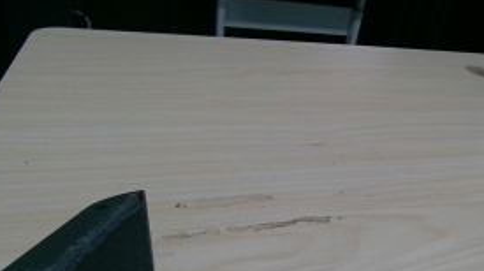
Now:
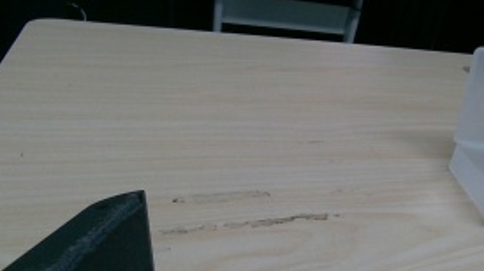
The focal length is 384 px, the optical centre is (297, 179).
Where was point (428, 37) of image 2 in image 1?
[431, 37]
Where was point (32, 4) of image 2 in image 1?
[37, 13]
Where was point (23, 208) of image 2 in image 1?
[29, 215]
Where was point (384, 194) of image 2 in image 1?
[386, 195]
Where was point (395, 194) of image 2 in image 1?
[397, 195]
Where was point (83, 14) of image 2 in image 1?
[87, 22]
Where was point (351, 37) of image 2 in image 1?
[353, 39]
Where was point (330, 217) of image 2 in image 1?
[332, 219]
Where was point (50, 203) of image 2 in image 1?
[54, 210]
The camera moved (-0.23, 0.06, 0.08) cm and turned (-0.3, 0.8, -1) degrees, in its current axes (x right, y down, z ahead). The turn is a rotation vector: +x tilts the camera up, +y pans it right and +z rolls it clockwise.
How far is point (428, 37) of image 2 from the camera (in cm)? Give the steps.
In image 1: (431, 37)
Lens distortion: small
Without the rotation = (431, 37) rotated by (0.3, -0.8, 1) degrees = (428, 38)
Shift in y = 38 − 37 = 1 px, too small to triangulate
Estimated depth ≈ 165.1 cm
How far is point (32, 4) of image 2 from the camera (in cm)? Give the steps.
In image 1: (37, 13)
Lens distortion: small
Without the rotation = (37, 13) rotated by (0.3, -0.8, 1) degrees = (31, 4)
Shift in x = 31 − 32 = -1 px, too small to triangulate
Estimated depth ≈ 111.1 cm
